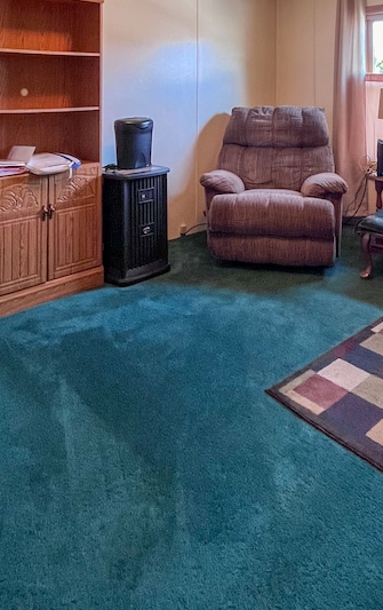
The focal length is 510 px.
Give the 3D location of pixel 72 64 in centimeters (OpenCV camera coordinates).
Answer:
(-79, -162, 334)

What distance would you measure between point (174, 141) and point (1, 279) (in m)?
1.96

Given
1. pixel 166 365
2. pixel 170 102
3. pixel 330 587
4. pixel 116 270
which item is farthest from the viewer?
pixel 170 102

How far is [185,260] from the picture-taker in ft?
12.6

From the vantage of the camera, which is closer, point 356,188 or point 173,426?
point 173,426

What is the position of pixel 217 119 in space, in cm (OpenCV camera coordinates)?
(24, -168, 444)

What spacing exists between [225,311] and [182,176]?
1.82 meters

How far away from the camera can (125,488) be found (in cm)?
168

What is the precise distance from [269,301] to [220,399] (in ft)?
3.55

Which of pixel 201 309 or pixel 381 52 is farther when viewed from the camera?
pixel 381 52

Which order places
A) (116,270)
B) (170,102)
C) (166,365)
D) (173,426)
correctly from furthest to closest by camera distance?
1. (170,102)
2. (116,270)
3. (166,365)
4. (173,426)

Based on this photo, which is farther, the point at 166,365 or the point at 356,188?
the point at 356,188

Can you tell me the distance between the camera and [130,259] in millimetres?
3365

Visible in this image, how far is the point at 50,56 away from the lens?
129 inches

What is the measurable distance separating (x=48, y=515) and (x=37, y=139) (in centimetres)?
255

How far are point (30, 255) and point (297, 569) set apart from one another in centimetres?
227

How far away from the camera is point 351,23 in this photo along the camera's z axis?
159 inches

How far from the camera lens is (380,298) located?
3.02 meters

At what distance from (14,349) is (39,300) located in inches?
23.6

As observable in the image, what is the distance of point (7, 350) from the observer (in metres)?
2.55

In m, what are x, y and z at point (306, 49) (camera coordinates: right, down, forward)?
(1.09, -2.42, 4.54)

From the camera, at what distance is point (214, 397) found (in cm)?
211

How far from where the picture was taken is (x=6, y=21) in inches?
120
